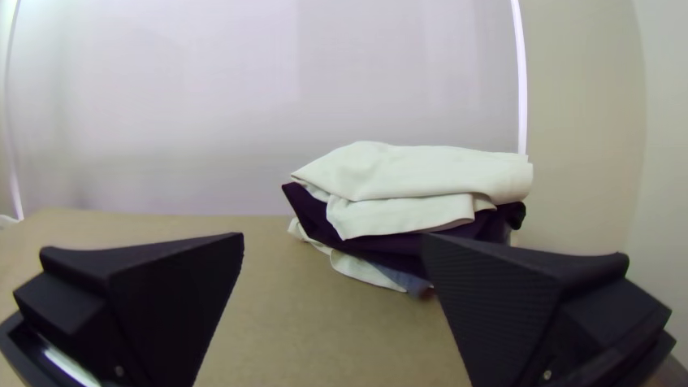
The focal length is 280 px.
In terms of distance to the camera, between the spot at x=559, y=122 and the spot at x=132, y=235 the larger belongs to the spot at x=559, y=122.
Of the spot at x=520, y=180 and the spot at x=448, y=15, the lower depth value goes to the spot at x=520, y=180.
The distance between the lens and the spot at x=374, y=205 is 317 millimeters.
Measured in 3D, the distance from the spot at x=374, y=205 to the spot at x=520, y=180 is 162 millimeters.
